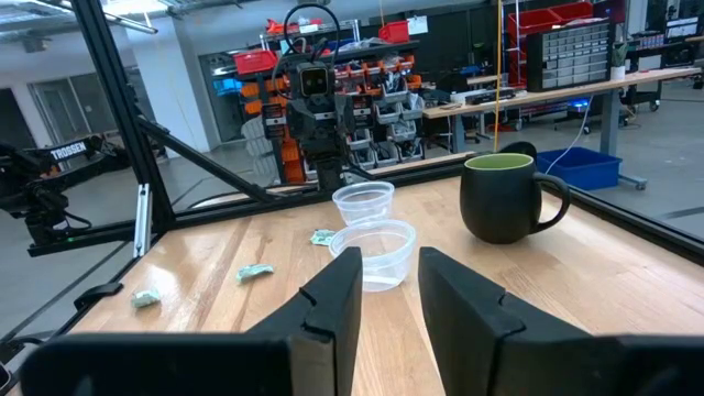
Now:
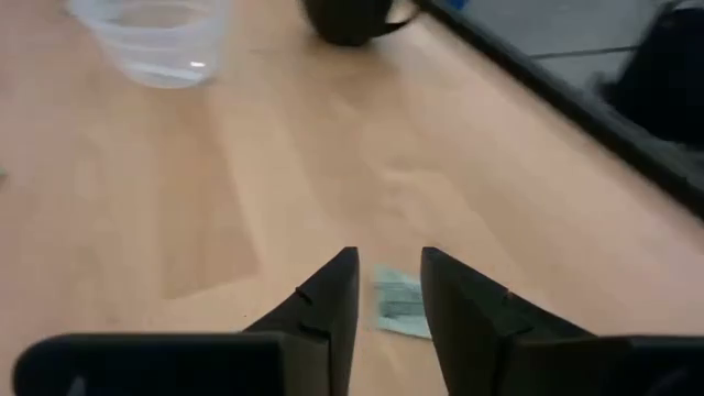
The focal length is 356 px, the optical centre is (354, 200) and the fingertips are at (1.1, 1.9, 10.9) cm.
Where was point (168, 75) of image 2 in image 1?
[381, 282]
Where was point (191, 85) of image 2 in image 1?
[393, 287]
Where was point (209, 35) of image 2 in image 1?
[407, 254]
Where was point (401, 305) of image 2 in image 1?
out of view
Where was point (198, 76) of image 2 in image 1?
[398, 281]
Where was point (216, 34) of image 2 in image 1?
[411, 253]
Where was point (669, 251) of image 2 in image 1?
out of view
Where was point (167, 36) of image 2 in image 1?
[384, 259]
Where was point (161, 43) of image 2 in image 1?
[379, 263]
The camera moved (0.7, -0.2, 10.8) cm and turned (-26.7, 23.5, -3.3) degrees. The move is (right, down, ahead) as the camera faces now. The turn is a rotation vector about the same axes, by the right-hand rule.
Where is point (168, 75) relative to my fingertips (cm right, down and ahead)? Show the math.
Same point in image 1: (381, 282)
Lens distortion: small
Without the rotation = (381, 282) rotated by (26.7, -23.5, 3.3) degrees = (227, 107)
Disparity in x = 227 − 168 = 59 px
Pixels from centre = 227 − 354 = -127 px
Depth = (focal length × move right − pixels from centre × move ahead) / disparity = (356 × 0.7 − (-127) × 10.8) / 59 = (249.2 − (-1371.6)) / 59 = 1620.8 / 59 = 27.5 cm
Right of the camera ≈ -14.5 cm
Down from the camera ≈ -9.8 cm
From the fingertips = (right, down, depth) − fingertips = (-14.5, -9.8, 27.5) − (1.1, 1.9, 10.9) = (-15.6, -11.7, 16.6) cm
Is that point where the fingertips would close? no
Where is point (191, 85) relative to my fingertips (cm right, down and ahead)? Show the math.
Same point in image 1: (393, 287)
Lens distortion: small
Without the rotation = (393, 287) rotated by (26.7, -23.5, 3.3) degrees = (240, 113)
Disparity in x = 240 − 191 = 49 px
Pixels from centre = 240 − 354 = -114 px
Depth = (focal length × move right − pixels from centre × move ahead) / disparity = (356 × 0.7 − (-114) × 10.8) / 49 = (249.2 − (-1231.2)) / 49 = 1480.4 / 49 = 30.2 cm
Right of the camera ≈ -13.9 cm
Down from the camera ≈ -9.9 cm
From the fingertips = (right, down, depth) − fingertips = (-13.9, -9.9, 30.2) − (1.1, 1.9, 10.9) = (-15.0, -11.8, 19.3) cm
Is that point where the fingertips would close? no
